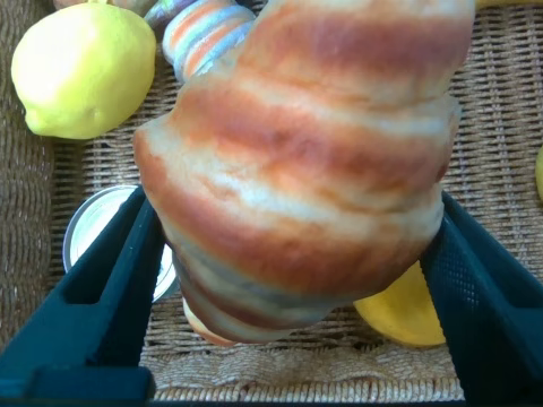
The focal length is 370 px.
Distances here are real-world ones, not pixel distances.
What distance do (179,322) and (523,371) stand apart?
0.610 feet

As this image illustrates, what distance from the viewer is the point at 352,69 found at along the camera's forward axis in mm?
76

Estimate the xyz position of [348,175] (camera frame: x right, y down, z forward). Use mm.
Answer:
(16, -6, 79)

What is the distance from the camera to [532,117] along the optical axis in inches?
9.28

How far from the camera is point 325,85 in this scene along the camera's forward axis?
7.8 cm

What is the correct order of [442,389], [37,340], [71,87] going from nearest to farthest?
1. [37,340]
2. [442,389]
3. [71,87]

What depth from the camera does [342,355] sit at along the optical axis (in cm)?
19.6

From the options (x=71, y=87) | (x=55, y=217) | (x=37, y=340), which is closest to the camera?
(x=37, y=340)

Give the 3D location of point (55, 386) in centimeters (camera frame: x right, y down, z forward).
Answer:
(-3.7, 3.1, 6.1)

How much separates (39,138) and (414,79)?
0.741 ft

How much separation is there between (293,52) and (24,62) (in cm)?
17.7

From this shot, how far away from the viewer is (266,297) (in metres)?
0.09

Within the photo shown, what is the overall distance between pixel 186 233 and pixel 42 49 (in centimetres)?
16.2

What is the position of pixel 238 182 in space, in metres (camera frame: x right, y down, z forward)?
(-0.007, -0.005, 0.082)

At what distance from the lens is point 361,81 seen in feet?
0.25

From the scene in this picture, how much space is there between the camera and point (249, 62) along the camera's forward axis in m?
0.09

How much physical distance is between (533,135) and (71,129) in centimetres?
27.7

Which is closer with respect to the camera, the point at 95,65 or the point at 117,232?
the point at 117,232

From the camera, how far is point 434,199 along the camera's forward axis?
0.09 m

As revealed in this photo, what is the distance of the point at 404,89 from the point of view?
0.257 feet

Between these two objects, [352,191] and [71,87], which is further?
[71,87]

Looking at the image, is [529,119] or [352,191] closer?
[352,191]
